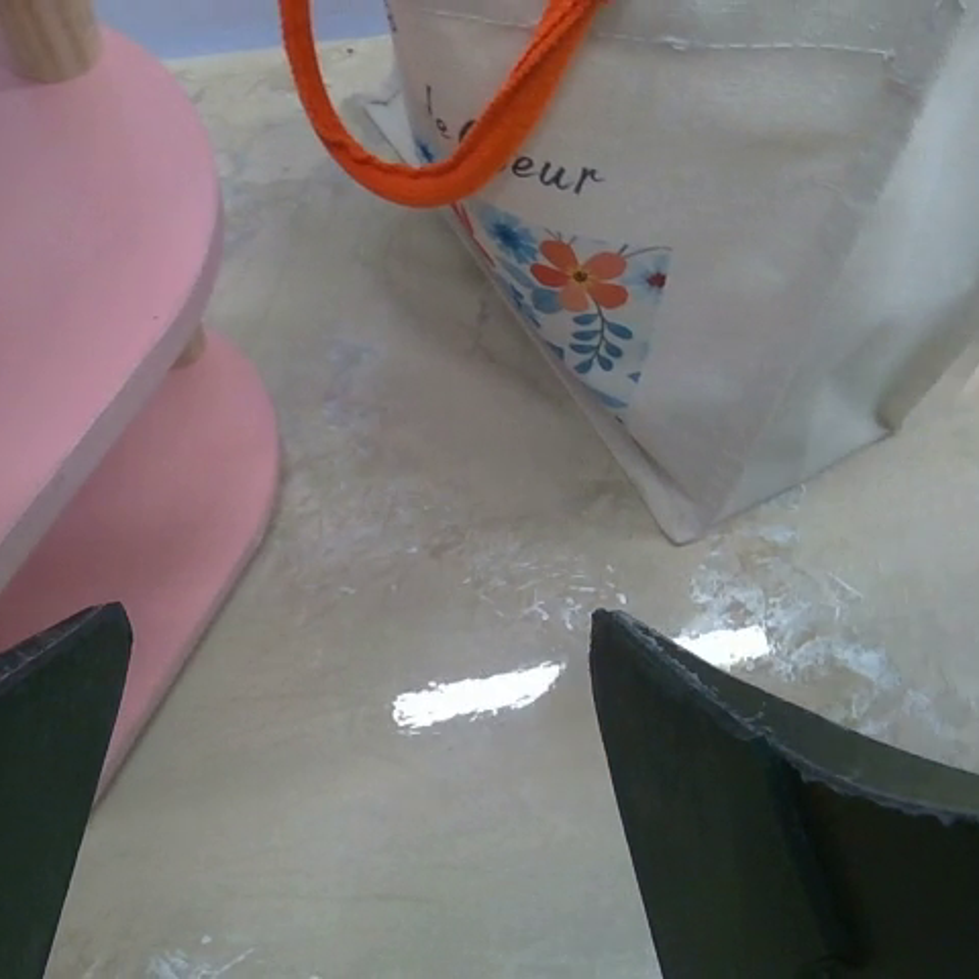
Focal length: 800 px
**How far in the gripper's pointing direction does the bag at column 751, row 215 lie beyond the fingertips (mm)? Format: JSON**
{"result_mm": 156}

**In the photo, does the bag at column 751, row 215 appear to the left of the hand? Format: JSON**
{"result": false}

